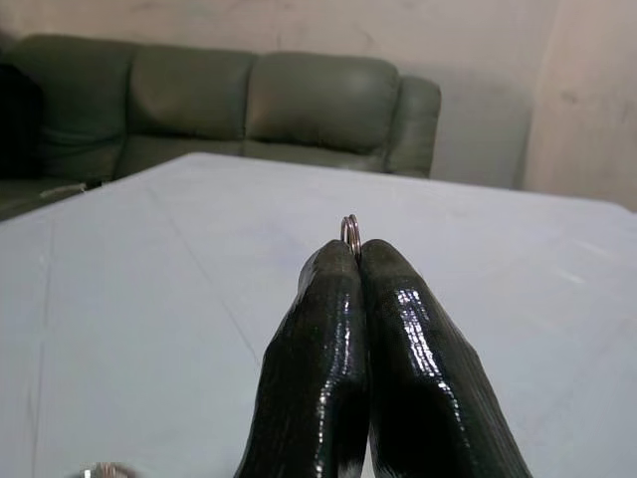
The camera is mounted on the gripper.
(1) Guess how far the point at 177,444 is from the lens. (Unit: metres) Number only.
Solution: 0.176
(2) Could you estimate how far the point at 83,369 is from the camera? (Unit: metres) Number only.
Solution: 0.216
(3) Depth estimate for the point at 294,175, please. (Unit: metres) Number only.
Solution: 0.818
